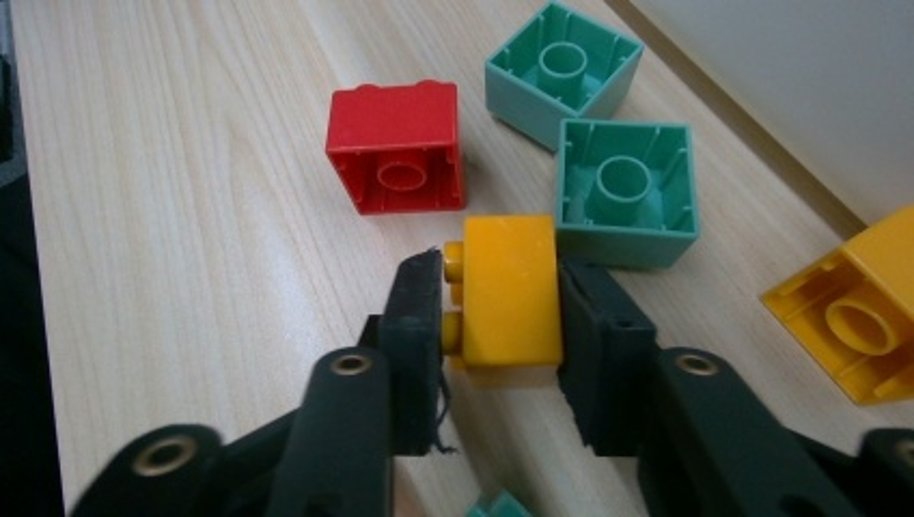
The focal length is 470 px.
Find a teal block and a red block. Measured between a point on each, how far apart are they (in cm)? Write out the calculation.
Teal block: at (559, 72), depth ≈ 13.6 cm
Red block: at (391, 132), depth ≈ 11.2 cm
Offset across the image ≈ 5.1 cm
Depth offset = 13.6 − 11.2 = 2.4 cm
Total distance = √(offset across the image² + depth offset²) = √(5.1² + 2.4²) = 5.6 cm
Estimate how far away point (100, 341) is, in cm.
12.9
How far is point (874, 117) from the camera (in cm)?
9.9
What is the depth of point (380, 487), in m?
0.048
